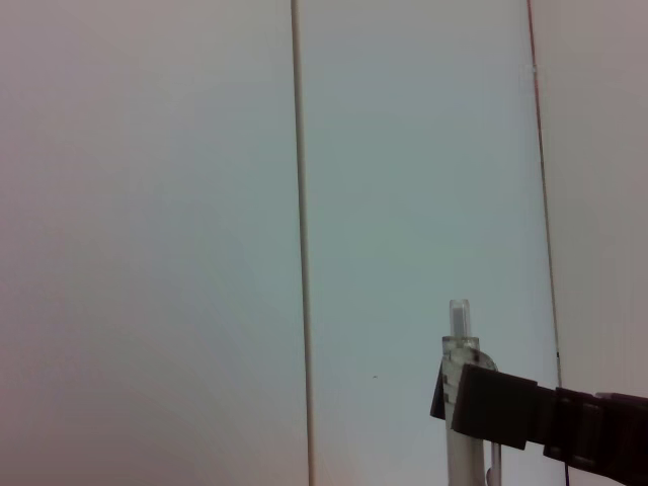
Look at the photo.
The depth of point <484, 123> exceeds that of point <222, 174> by 22.8 cm.
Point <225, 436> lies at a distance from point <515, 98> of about 51.5 cm.
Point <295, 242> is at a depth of 48.7 cm.
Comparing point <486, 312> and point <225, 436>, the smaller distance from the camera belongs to point <225, 436>.
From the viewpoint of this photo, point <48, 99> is 37.7 cm away.
